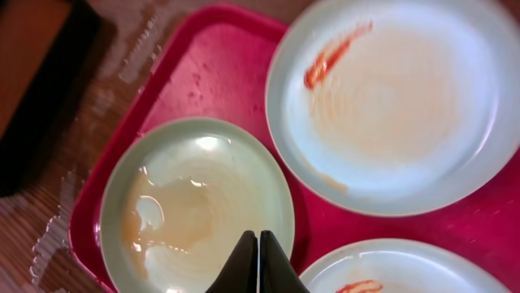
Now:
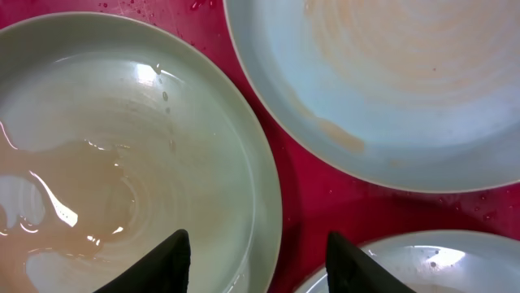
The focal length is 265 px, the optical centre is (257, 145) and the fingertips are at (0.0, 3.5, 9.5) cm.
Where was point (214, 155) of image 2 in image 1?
[258, 192]
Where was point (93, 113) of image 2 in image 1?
[195, 166]
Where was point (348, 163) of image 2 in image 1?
[335, 198]
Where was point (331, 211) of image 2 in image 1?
[328, 229]
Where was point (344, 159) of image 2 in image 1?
[332, 196]
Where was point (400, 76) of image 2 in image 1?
[366, 148]
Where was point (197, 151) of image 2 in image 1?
[249, 189]
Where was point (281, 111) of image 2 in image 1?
[296, 167]
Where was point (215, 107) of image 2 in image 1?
[260, 165]
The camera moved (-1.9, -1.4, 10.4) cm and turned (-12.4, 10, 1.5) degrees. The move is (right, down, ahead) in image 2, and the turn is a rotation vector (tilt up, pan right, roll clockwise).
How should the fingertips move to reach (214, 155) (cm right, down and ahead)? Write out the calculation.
In image 1: (258, 192)
Lens distortion: small
With the camera's turn undone = (258, 192) rotated by (12.4, -10, -1.5) degrees = (212, 135)
Disparity in y = 135 - 155 = -20 px
Pixels from centre = 135 - 145 = -10 px
Depth = (focal length * move down - pixels from centre * move ahead) / disparity = (265 * (-1.4) - (-10) * 10.4) / (-20) = (-371 - (-104)) / (-20) = -267 / (-20) = 13.3 cm
Right of the camera = (x - centre x) * depth / focal length = (214 - 257) * 13.3 / 265 = -2.2 cm
Down from the camera = (y - centre y) * depth / focal length = (155 - 145) * 13.3 / 265 = 0.5 cm
From the fingertips = (right, down, depth) - fingertips = (-2.2, 0.5, 13.3) - (0.0, 3.5, 9.5) = (-2.2, -3.0, 3.8) cm
Between the fingers? no
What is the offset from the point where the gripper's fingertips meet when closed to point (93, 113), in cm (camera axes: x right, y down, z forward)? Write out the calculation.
In image 1: (195, 166)
Lens distortion: small
With the camera's turn undone = (195, 166) rotated by (12.4, -10, -1.5) degrees = (143, 110)
Disparity in x = 143 - 93 = 50 px
Pixels from centre = 143 - 257 = -114 px
Depth = (focal length * move right - pixels from centre * move ahead) / disparity = (265 * (-1.9) - (-114) * 10.4) / 50 = (-503.5 - (-1185.6)) / 50 = 682.1 / 50 = 13.6 cm
Right of the camera = (x - centre x) * depth / focal length = (93 - 257) * 13.6 / 265 = -8.4 cm
Down from the camera = (y - centre y) * depth / focal length = (113 - 145) * 13.6 / 265 = -1.6 cm
From the fingertips = (right, down, depth) - fingertips = (-8.4, -1.6, 13.6) - (0.0, 3.5, 9.5) = (-8.4, -5.1, 4.1) cm
Between the fingers? no
